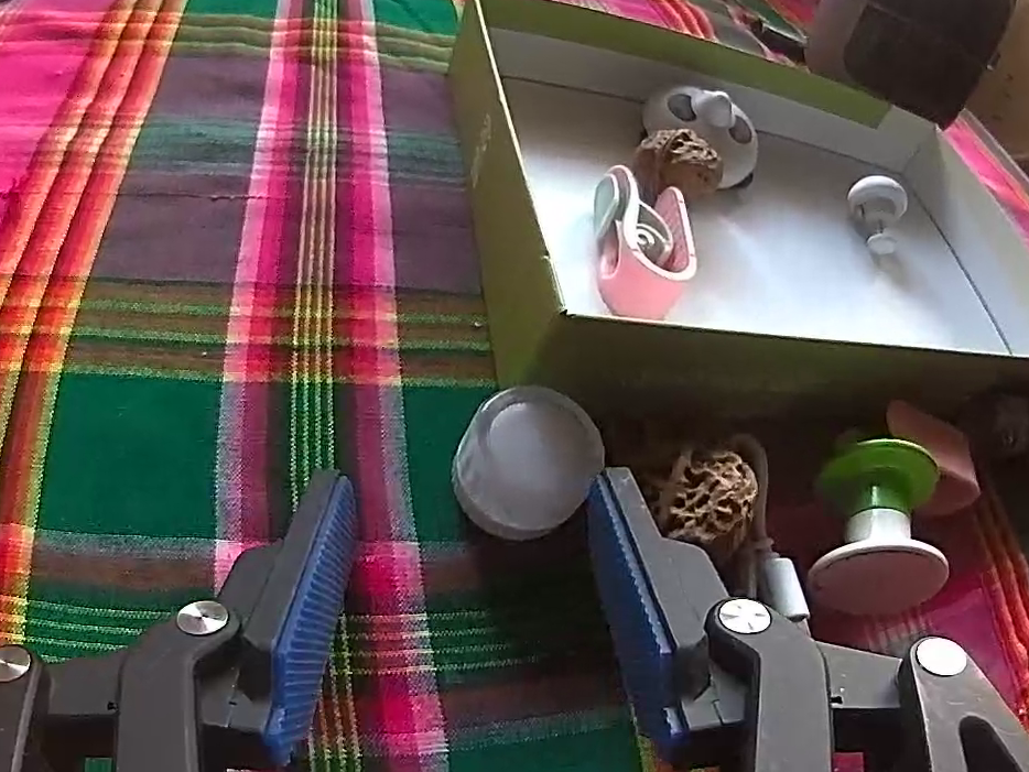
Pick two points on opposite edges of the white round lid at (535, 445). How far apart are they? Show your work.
Real size ≈ 3.0 cm
Endpoints: (486, 533), (564, 396)
Apparent size = √((564 − 486)² + (533 − 396)²) = 158 px
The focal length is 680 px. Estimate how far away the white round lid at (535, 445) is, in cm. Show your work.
Depth = focal length × real size / apparent size = 680 × 3.0 / 158 = 12.9 cm
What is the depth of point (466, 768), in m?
0.100
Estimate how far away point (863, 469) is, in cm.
13.4
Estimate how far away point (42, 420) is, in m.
0.119
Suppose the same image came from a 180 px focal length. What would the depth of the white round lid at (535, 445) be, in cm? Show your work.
Depth = focal length × real size / apparent size = 180 × 3.0 / 158 = 3.4 cm
